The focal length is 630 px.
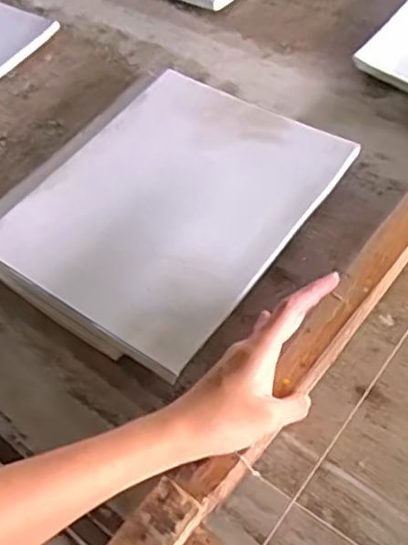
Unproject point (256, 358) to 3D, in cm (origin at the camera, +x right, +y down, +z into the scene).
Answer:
(3.3, 5.5, 40.4)

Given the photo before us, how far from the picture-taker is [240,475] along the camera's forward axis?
42.0 centimetres

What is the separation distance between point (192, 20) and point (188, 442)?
21.42 inches

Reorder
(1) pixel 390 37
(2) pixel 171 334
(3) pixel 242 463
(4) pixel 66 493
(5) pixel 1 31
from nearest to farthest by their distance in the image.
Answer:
1. (4) pixel 66 493
2. (3) pixel 242 463
3. (2) pixel 171 334
4. (1) pixel 390 37
5. (5) pixel 1 31

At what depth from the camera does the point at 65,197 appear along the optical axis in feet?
1.88

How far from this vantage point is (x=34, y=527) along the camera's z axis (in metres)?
0.34

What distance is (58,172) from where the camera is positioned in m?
0.59

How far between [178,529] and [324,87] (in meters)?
0.48

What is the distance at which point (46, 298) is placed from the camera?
522 mm

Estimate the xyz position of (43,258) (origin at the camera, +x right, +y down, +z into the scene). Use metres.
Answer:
(-0.137, -0.011, 0.533)

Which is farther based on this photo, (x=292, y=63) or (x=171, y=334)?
(x=292, y=63)

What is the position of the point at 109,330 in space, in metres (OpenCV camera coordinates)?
(-0.073, 0.045, 0.485)

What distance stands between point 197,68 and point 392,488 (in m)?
0.48

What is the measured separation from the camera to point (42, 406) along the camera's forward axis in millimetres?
482

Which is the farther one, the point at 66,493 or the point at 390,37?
the point at 390,37

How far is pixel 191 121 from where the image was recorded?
61.2 centimetres

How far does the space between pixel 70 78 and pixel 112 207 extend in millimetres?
234

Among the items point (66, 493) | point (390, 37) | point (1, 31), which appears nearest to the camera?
point (66, 493)

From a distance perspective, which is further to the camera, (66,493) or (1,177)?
(1,177)

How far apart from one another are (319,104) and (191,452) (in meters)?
0.42

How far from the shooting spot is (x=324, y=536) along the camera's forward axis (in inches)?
16.63

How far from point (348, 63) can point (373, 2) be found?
114 mm

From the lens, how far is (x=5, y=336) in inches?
20.61
